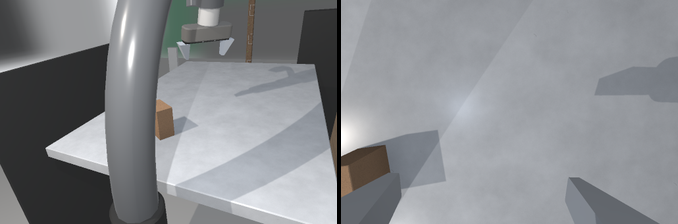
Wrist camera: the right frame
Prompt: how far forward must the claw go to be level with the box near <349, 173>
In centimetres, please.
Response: 8.3 centimetres.

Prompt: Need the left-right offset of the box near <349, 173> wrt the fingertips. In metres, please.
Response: 0.144 metres to the left.

